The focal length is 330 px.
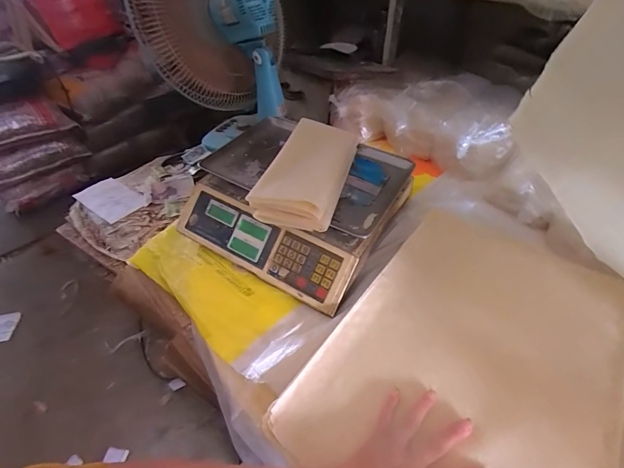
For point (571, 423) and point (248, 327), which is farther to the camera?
point (248, 327)

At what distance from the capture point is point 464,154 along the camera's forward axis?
0.680m

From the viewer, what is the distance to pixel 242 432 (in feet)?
1.371

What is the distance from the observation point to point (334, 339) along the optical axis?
0.454 metres

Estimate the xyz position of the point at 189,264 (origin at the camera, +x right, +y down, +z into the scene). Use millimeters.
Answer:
(-215, 53, 581)

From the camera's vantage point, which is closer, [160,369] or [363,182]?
[363,182]

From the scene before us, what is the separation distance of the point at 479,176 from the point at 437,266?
278mm

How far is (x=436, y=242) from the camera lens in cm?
57.6

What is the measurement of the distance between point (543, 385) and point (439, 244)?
0.818ft

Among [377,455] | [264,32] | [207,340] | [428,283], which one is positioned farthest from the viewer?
[264,32]

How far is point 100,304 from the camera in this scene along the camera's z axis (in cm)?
109.6

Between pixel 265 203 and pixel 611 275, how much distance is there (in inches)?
21.48

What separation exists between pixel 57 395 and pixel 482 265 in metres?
1.106

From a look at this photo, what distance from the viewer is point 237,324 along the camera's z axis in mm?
490

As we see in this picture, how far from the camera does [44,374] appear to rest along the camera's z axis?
94.2cm

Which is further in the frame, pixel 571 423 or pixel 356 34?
pixel 356 34

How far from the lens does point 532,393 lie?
38.0 cm

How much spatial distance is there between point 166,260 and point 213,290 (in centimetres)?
14.1

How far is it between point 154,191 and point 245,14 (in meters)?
0.464

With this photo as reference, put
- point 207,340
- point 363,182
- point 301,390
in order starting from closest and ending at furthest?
point 301,390 → point 207,340 → point 363,182

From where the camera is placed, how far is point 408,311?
0.487 meters

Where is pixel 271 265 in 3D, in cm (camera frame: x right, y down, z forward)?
(-6.6, 5.0, 53.5)

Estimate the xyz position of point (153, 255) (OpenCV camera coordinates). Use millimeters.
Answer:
(-302, 40, 633)
